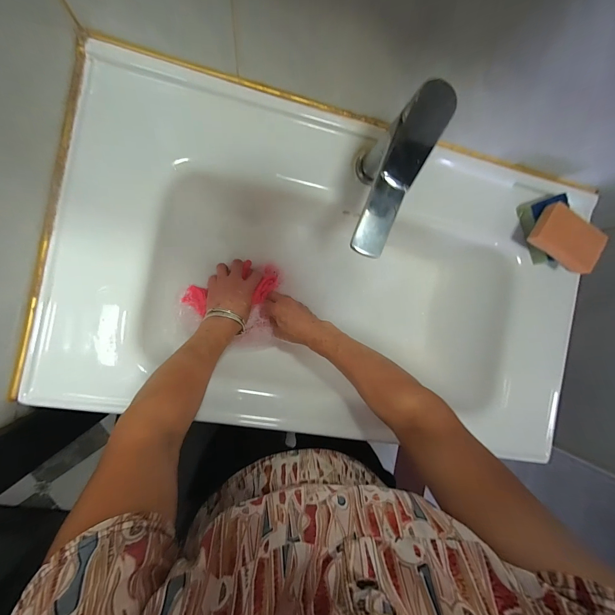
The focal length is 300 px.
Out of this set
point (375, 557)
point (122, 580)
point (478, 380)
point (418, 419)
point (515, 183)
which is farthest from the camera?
point (478, 380)

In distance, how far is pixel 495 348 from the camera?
0.543 metres

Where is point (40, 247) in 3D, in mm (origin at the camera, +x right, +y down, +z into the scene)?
(-332, -74, 374)

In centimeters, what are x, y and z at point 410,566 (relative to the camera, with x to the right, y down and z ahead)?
(6.5, 16.3, 19.0)

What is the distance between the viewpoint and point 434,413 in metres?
0.329

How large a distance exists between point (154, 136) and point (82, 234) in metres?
0.164

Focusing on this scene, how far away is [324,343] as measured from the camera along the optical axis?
1.452 ft

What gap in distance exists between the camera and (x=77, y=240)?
15.65 inches

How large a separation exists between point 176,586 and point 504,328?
22.75 inches

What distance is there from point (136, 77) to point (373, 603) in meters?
0.568

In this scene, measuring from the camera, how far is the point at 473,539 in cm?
21.3

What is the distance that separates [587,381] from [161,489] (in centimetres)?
85.8

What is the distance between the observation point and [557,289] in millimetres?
513

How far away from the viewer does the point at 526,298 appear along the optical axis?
1.737 feet

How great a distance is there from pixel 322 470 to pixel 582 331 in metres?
0.664

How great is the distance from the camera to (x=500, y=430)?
52.6 cm

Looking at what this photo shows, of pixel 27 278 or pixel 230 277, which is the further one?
pixel 230 277

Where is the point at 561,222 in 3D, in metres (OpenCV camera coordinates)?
(0.368, -0.124, 0.436)

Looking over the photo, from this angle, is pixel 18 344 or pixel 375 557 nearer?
pixel 375 557

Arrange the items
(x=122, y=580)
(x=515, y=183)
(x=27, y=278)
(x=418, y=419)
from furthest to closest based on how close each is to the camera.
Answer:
(x=515, y=183)
(x=27, y=278)
(x=418, y=419)
(x=122, y=580)

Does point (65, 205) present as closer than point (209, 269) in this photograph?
Yes

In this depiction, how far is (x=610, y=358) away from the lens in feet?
2.011

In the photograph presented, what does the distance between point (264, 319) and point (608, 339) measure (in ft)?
2.271
